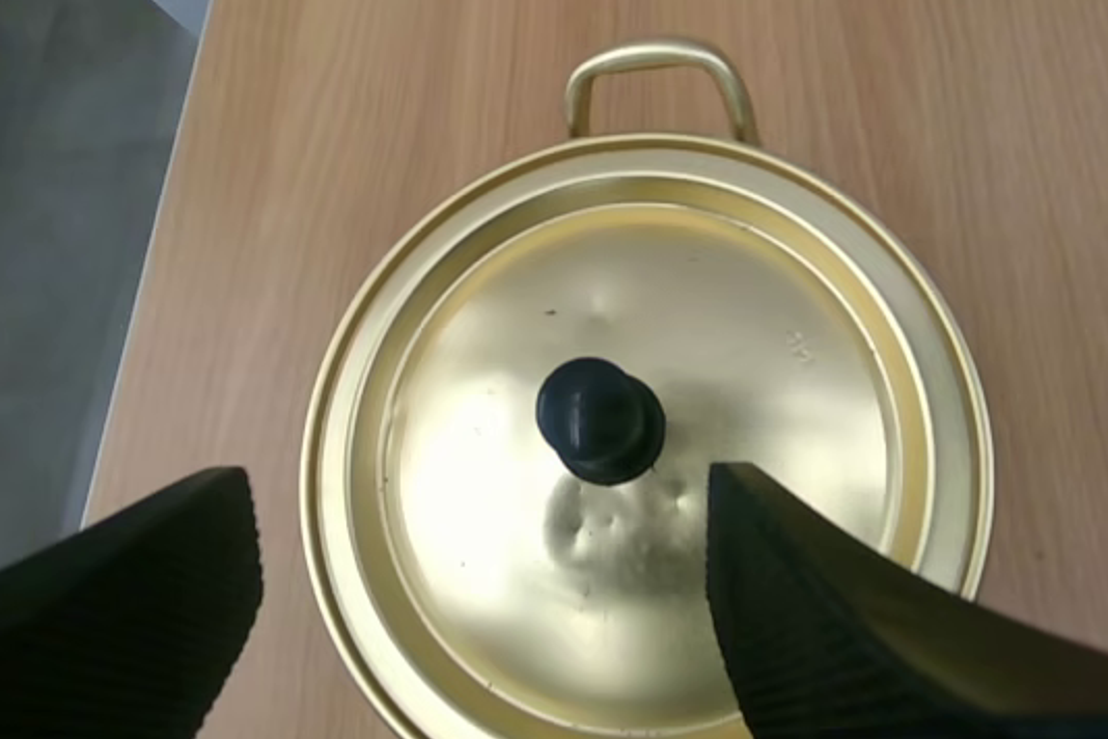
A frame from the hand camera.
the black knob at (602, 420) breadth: 3.1 centimeters
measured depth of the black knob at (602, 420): 17.6 centimeters
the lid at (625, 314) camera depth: 21.1 centimeters
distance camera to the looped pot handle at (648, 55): 21.9 centimeters
